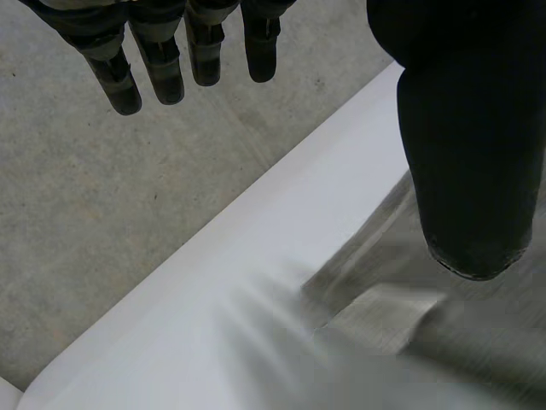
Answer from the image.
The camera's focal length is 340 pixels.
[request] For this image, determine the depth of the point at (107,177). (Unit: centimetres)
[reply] Roughly 57.4 cm.
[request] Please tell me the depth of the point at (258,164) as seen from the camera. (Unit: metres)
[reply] 0.690 m.
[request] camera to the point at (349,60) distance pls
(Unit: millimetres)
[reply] The depth is 765 mm.
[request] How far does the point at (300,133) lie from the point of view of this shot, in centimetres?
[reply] It's about 72.5 cm away.
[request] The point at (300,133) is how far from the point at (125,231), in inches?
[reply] My estimate is 15.8 in.
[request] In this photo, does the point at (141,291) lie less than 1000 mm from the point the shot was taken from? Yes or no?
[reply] Yes.
